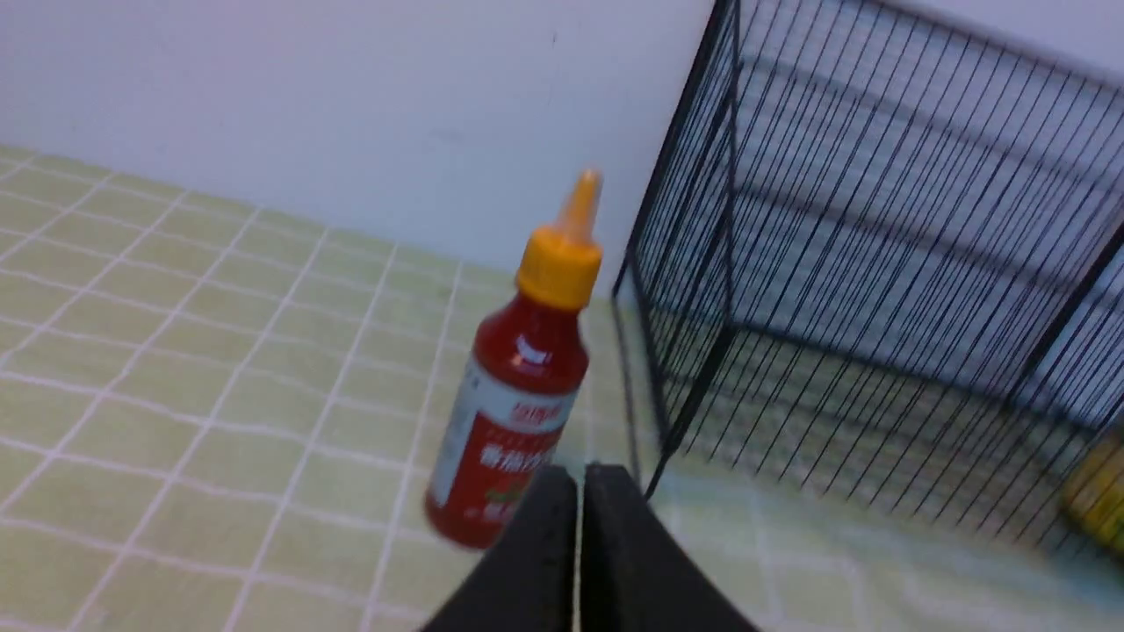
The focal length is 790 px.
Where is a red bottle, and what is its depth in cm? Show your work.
Position in the image: (529, 361)
Endpoints: (458, 542), (599, 174)
Size in the image = √((599 - 458)² + (542 - 174)²) = 394 px
Physical size ≈ 17.8 cm
Distance = focal length × physical size / size in the image = 790 × 17.8 / 394 = 35.7 cm
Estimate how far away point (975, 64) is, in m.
0.54
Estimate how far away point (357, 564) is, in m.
0.34
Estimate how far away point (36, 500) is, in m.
0.31
